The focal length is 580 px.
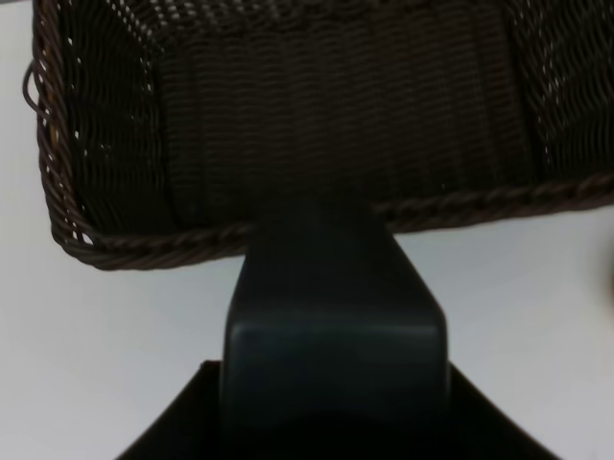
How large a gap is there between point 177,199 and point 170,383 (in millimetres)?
112

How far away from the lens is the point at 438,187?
13.78 inches

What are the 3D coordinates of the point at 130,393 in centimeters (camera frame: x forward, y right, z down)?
(35.0, -10.8, 9.5)

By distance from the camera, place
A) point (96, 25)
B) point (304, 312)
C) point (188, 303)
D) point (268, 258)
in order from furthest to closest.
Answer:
point (188, 303) > point (96, 25) > point (268, 258) > point (304, 312)

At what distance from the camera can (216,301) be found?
1.162 ft

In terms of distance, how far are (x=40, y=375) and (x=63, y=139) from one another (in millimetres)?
157

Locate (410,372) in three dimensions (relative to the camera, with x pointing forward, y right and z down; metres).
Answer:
(0.084, 0.014, 0.020)

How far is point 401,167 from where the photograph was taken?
35.3cm

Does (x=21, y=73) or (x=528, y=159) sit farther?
(x=21, y=73)

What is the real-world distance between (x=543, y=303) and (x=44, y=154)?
0.918 ft

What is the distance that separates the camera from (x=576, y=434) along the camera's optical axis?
0.331m

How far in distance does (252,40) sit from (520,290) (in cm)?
22.5

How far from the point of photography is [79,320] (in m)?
0.358

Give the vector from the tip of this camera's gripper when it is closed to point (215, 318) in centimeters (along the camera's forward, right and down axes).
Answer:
(22.9, -6.2, 2.1)

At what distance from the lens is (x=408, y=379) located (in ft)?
0.276

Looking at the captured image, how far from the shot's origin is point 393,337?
8.3 centimetres

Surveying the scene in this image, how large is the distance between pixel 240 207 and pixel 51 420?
0.170m

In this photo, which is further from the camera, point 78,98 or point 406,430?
point 78,98

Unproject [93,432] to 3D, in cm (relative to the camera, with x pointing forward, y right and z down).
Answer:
(34.9, -13.0, 11.8)

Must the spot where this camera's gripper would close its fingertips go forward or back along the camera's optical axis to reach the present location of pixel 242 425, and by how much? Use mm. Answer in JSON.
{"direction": "back", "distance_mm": 39}

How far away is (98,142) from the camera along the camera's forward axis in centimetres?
30.6

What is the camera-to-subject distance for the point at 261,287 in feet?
0.296

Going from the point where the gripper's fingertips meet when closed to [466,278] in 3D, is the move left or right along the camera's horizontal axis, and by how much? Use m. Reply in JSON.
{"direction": "right", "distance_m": 0.088}

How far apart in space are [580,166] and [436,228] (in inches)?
4.10

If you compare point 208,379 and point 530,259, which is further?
point 530,259

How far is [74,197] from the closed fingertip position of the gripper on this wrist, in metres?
0.194

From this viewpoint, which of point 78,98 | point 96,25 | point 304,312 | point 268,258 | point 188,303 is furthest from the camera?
point 188,303
